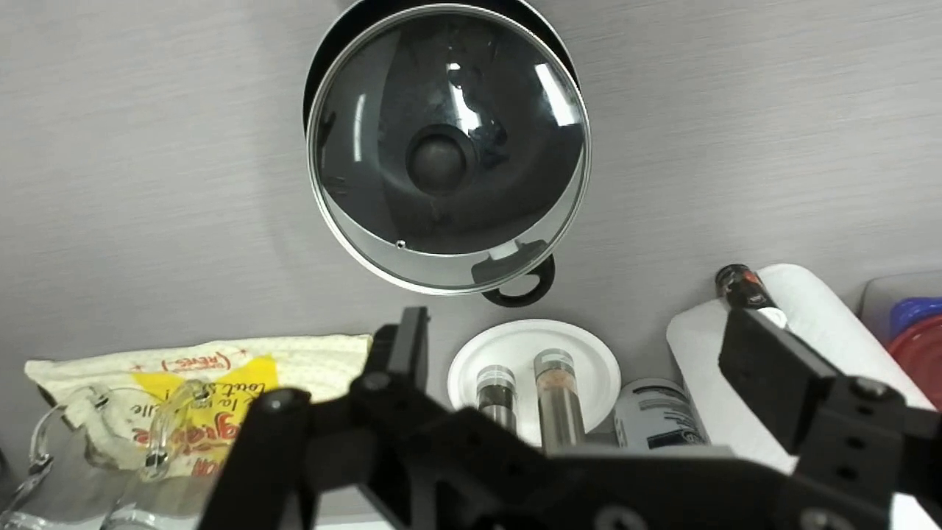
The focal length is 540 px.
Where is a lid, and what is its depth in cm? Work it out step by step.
Location: (450, 127)
Endpoints: (309, 159), (588, 137)
Apparent span = sqrt((588 - 309)^2 + (159 - 137)^2) = 280 px
True span: about 24.3 cm
Distance = focal length * true span / apparent span = 540 * 24.3 / 280 = 46.9 cm
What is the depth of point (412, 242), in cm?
51.0
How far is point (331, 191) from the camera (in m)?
0.491
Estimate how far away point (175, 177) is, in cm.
61.2
